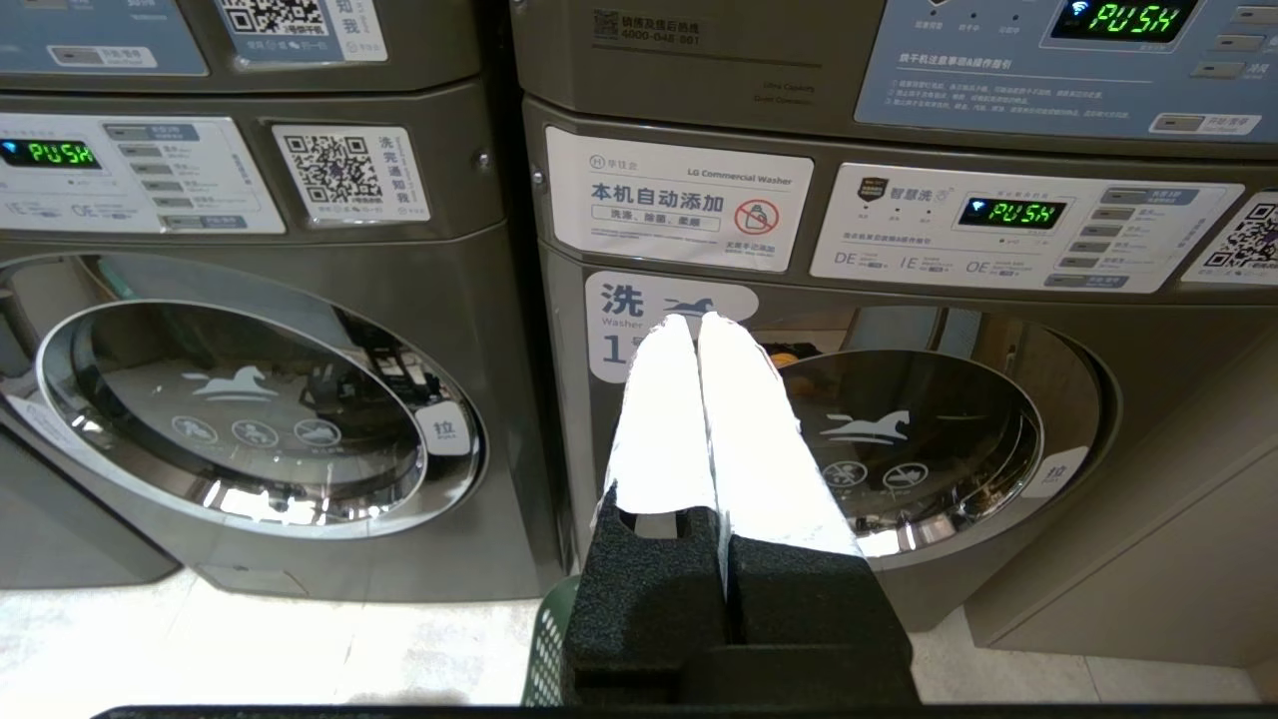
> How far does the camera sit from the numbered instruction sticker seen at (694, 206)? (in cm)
49.0cm
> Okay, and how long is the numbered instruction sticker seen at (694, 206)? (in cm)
18.7cm
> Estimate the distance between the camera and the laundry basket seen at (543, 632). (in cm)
94.4cm
